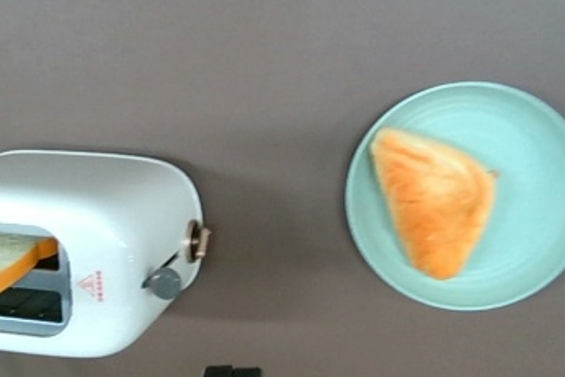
What would you say the width of the orange pastry is (millimetres)? Number only.
102

Between the cream-white toaster and the pale green plate, which is nearer the lens?
cream-white toaster

So how far away from us is the round grey knob in this picture (millimetres)? Number only.
465

